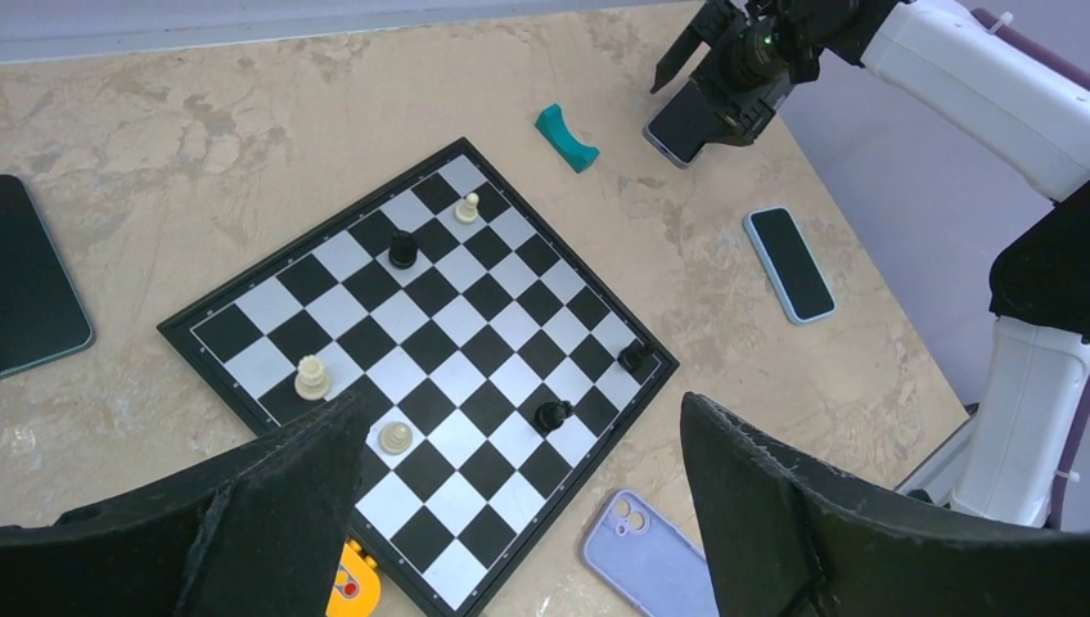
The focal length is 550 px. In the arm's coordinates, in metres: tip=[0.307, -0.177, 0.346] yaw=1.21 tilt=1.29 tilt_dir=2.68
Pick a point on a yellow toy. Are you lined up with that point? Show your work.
Yellow toy: at (357, 588)
Where the gripper would land, going straight down: (396, 507)
Gap right in the image ≈ -0.021 m
Gap up in the image ≈ -0.054 m
Image right, in the arm's axes = (cos(yaw), sin(yaw)) = (cos(1.21), sin(1.21)) = (0.353, 0.936)
Image up, in the arm's axes = (-sin(yaw), cos(yaw)) = (-0.936, 0.353)
Move = gap right × image right + gap up × image up = -0.021 × (0.353, 0.936) + (-0.054) × (-0.936, 0.353) = (0.043, -0.039) m
Goal = tip + move = (0.307, -0.177) + (0.043, -0.039) = (0.350, -0.216) m
Length of the move = √(0.043² + (-0.039)²) = 0.058 m
Lined up (within 0.02 m)? 0.058 ≥ 0.02, so no
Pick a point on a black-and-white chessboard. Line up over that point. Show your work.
Black-and-white chessboard: at (486, 333)
Where the gripper would land, going straight down: (396, 507)
Gap right in the image ≈ 0.059 m
Gap up in the image ≈ 0.147 m
Image right, in the arm's axes = (cos(yaw), sin(yaw)) = (cos(1.21), sin(1.21)) = (0.353, 0.936)
Image up, in the arm's axes = (-sin(yaw), cos(yaw)) = (-0.936, 0.353)
Move = gap right × image right + gap up × image up = 0.059 × (0.353, 0.936) + 0.147 × (-0.936, 0.353) = (-0.117, 0.107) m
Goal = tip + move = (0.307, -0.177) + (-0.117, 0.107) = (0.190, -0.070) m
Length of the move = √((-0.117)² + 0.107²) = 0.159 m
Lined up to begin with (within 0.02 m)? 0.159 ≥ 0.02, so no
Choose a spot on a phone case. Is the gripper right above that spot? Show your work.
Phone case: at (642, 553)
Where the gripper would land, going straight down: (396, 507)
Gap right in the image ≈ 0.218 m
Gap up in the image ≈ -0.029 m
Image right, in the arm's axes = (cos(yaw), sin(yaw)) = (cos(1.21), sin(1.21)) = (0.353, 0.936)
Image up, in the arm's axes = (-sin(yaw), cos(yaw)) = (-0.936, 0.353)
Move = gap right × image right + gap up × image up = 0.218 × (0.353, 0.936) + (-0.029) × (-0.936, 0.353) = (0.104, 0.194) m
Goal = tip + move = (0.307, -0.177) + (0.104, 0.194) = (0.411, 0.017) m
Length of the move = √(0.104² + 0.194²) = 0.220 m
Lined up (within 0.02 m)? 0.220 ≥ 0.02, so no
